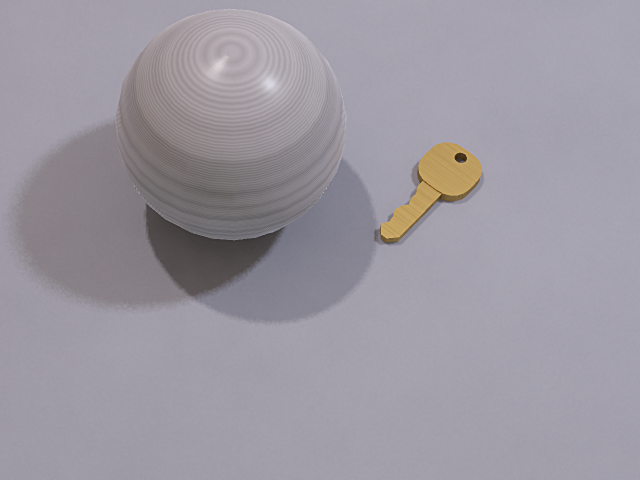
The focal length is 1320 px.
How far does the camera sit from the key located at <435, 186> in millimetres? 413
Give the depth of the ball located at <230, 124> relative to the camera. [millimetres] 351
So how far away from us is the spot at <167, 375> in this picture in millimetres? 378
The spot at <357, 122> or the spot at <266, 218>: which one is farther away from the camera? spot at <357, 122>
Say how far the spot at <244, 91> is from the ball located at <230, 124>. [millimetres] 10
